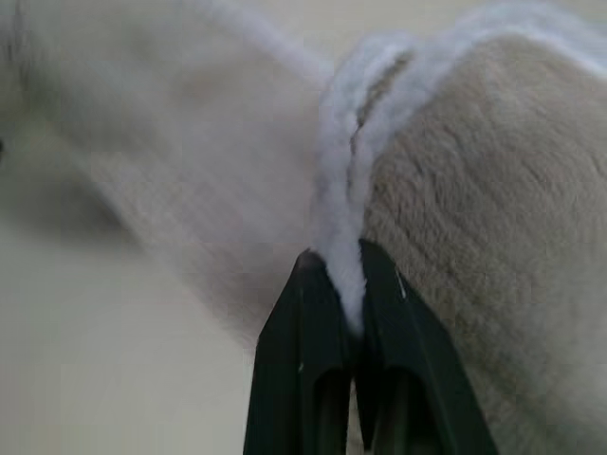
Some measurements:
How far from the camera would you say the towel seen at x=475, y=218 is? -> 9.1 centimetres
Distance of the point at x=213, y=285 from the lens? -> 12.4 centimetres
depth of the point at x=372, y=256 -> 7.6 centimetres
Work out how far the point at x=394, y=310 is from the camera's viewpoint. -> 6.6 centimetres
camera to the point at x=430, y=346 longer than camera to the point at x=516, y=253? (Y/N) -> N
